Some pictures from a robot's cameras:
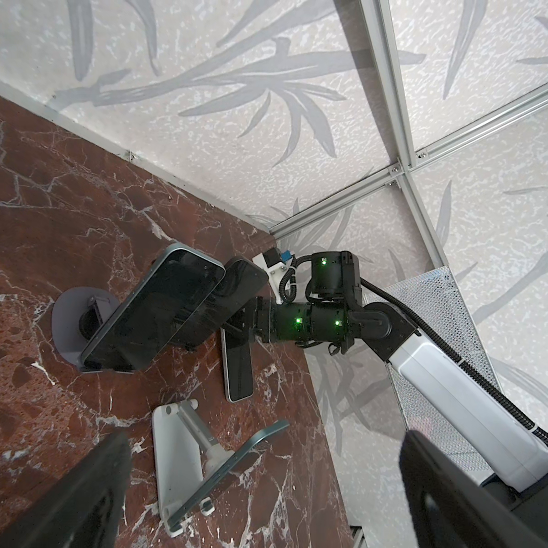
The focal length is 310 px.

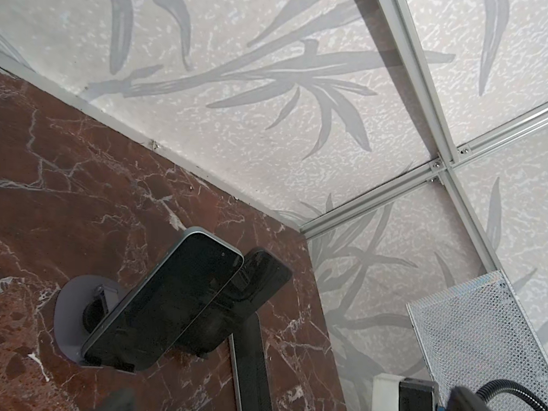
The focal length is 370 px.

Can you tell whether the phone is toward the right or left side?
left
